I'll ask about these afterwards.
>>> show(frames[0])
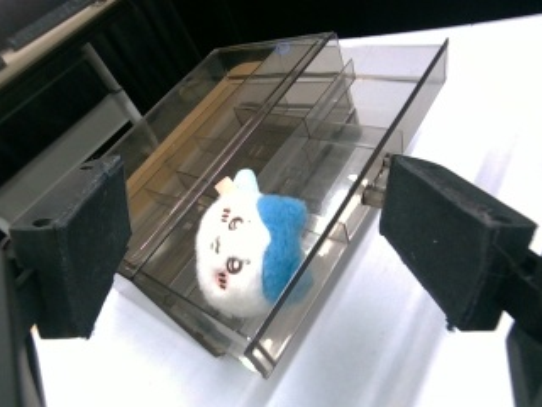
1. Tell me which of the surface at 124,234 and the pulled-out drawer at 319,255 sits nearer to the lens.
the surface at 124,234
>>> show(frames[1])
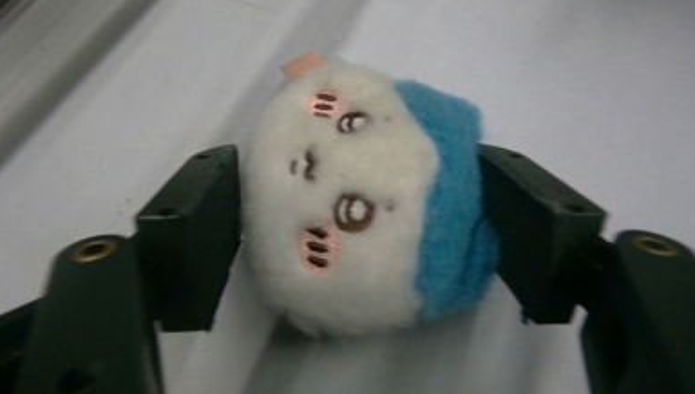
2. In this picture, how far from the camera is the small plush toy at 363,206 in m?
0.079 metres
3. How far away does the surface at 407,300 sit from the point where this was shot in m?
0.080 metres
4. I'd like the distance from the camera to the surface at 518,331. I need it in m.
0.099 metres
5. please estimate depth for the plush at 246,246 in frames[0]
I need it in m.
0.170 metres
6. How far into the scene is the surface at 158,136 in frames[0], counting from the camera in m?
0.319 metres
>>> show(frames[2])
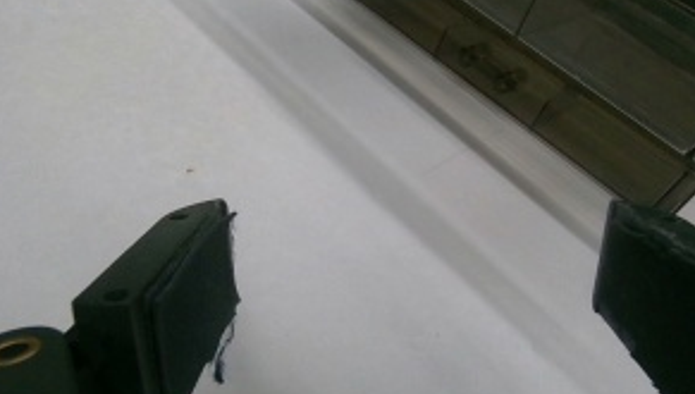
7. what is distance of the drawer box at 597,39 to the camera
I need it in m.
0.172 metres
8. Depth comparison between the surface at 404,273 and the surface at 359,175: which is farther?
the surface at 359,175
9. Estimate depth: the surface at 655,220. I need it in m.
0.089 metres
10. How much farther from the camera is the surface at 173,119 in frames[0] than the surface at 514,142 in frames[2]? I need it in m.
0.062 metres
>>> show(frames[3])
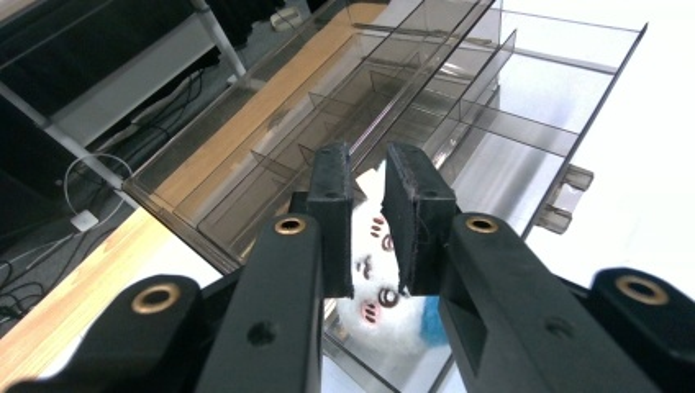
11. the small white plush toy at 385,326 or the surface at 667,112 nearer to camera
the small white plush toy at 385,326
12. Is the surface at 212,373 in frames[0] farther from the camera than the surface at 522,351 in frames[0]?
yes
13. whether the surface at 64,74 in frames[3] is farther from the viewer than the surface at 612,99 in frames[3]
yes
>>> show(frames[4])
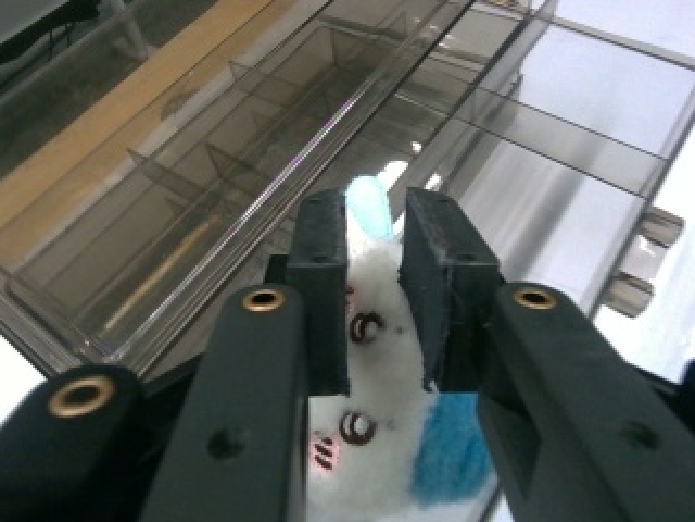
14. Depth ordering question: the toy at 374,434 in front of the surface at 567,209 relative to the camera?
yes
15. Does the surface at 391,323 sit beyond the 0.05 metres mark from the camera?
yes
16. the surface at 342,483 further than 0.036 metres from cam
yes
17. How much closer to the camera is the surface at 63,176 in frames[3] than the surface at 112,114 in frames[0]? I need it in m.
0.234 metres
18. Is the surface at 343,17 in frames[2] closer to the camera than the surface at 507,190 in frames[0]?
no
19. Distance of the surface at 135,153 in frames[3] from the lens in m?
1.507 metres
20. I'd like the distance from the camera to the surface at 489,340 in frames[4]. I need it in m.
0.081 metres
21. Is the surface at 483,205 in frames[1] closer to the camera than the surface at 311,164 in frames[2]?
yes
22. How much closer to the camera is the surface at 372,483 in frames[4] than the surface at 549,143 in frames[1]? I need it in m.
0.032 metres
